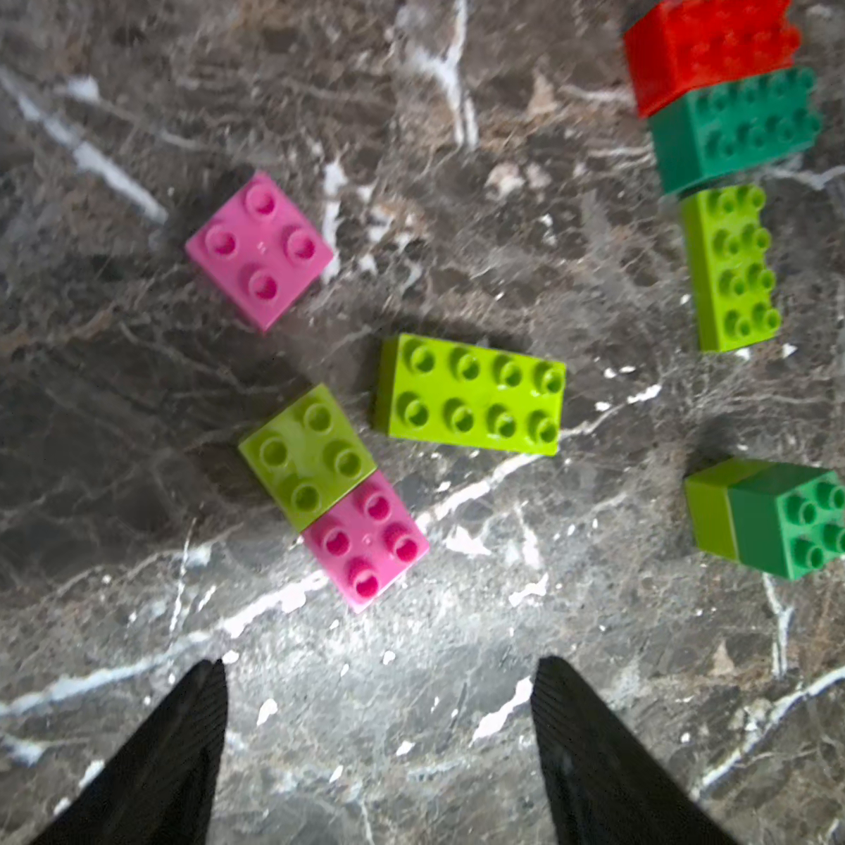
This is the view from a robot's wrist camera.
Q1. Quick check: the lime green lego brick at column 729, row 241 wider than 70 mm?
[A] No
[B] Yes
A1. A

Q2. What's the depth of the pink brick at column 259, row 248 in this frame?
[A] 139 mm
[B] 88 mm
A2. A

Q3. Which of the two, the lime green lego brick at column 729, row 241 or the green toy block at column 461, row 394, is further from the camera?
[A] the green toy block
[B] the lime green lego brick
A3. B

